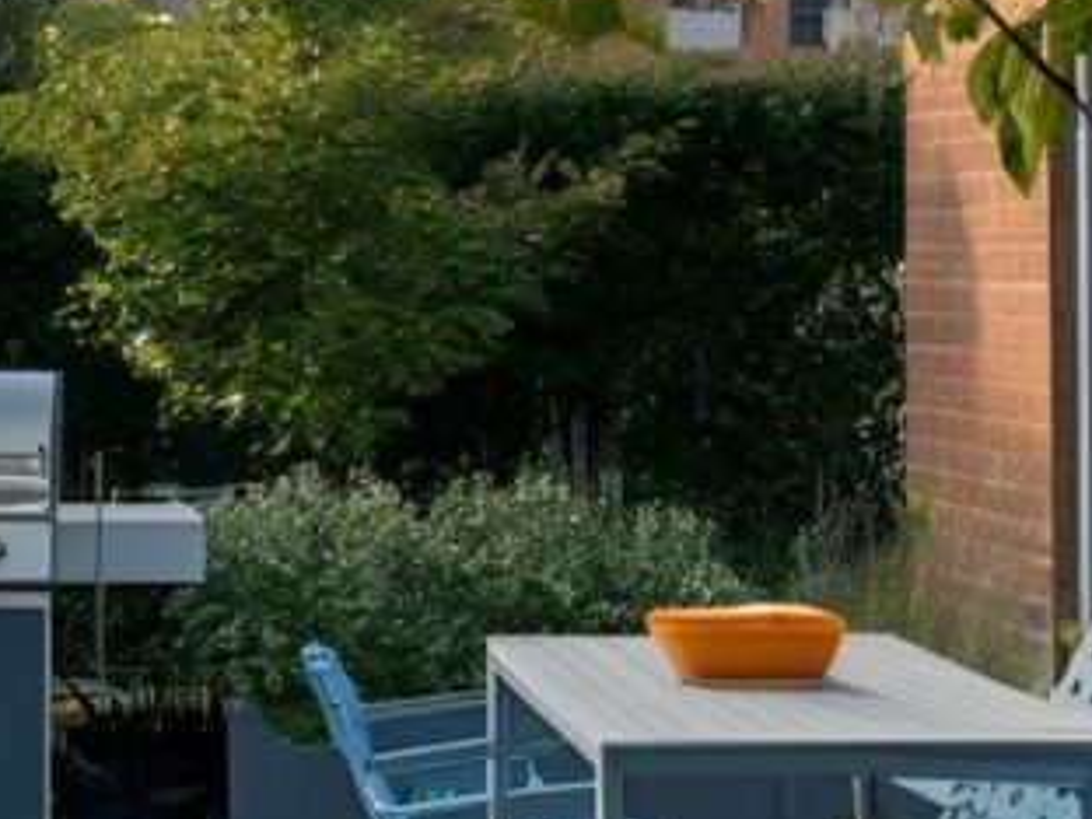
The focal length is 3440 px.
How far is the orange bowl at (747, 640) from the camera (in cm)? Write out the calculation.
Edge pixels: (648, 640), (845, 640)
True size ≈ 35.2 cm
Apparent size = 845 − 648 = 197 px
Distance = focal length × true size ÷ apparent size = 3440 × 35.2 ÷ 197 = 614.7 cm
